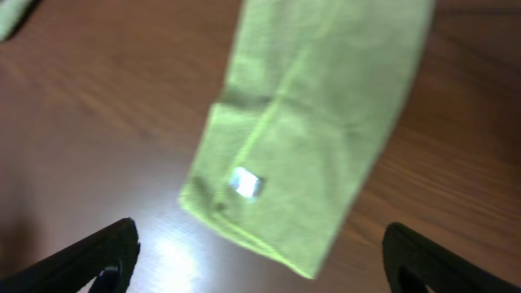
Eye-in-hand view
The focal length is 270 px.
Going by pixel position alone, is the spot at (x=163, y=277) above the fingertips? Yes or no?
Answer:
no
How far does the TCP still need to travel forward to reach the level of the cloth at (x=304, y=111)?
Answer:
20.3 cm
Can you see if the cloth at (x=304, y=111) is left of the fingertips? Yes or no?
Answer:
no
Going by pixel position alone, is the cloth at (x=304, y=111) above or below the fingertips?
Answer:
above
